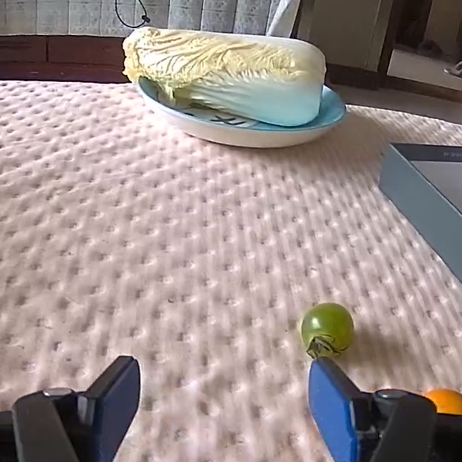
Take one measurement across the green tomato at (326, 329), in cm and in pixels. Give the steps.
True size ≈ 2.9 cm
Endpoints: (299, 331), (354, 328)
Apparent size = sqrt((354 - 299)^2 + (331 - 328)^2) = 55 px
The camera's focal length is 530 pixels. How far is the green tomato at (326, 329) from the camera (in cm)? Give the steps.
Distance = focal length * true size / apparent size = 530 * 2.9 / 55 = 27.9 cm
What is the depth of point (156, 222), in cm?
34.9
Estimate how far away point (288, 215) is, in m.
0.380
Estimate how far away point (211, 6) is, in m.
1.635
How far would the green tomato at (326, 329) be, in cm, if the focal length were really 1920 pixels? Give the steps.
Distance = focal length * true size / apparent size = 1920 * 2.9 / 55 = 101.2 cm
